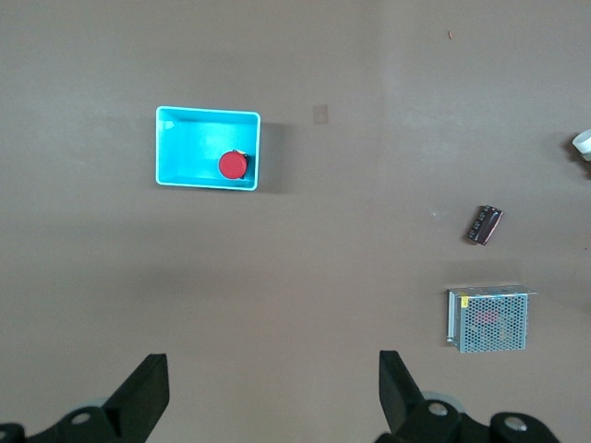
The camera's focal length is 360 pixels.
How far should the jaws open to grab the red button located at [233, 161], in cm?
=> 3.8cm, roughly.
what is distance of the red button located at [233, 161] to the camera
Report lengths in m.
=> That's 0.494m.
